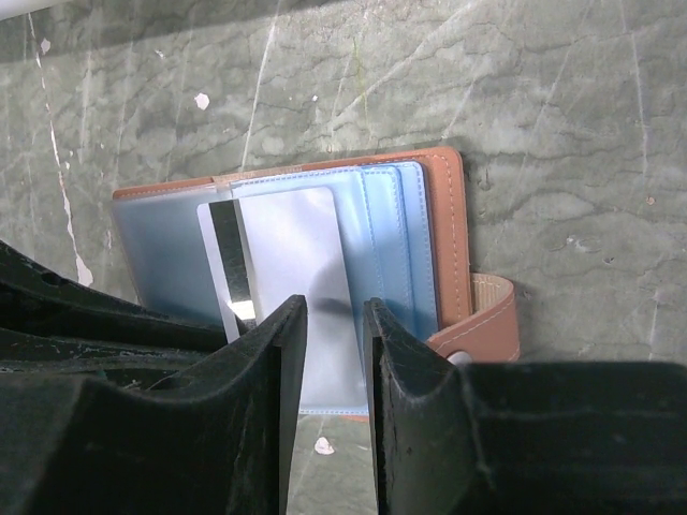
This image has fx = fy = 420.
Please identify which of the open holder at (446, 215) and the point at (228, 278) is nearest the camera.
The open holder at (446, 215).

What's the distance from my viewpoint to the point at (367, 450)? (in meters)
About 0.179 meters.

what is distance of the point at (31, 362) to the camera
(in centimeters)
About 13.1 centimeters.

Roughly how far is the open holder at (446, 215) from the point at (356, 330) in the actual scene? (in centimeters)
About 5.3 centimeters.

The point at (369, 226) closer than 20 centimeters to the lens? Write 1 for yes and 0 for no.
1

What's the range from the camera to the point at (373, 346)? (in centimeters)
About 10.5 centimeters.

